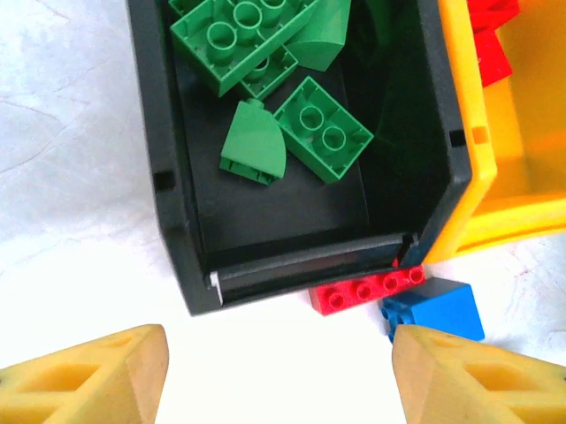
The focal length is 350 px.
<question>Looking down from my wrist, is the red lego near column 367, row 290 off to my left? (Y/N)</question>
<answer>N</answer>
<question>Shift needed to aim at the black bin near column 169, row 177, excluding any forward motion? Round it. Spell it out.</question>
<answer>Left four centimetres / up three centimetres</answer>
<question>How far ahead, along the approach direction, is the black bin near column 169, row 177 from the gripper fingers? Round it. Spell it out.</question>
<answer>Four centimetres</answer>
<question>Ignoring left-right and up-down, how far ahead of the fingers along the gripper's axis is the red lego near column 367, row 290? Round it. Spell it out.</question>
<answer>Eight centimetres</answer>
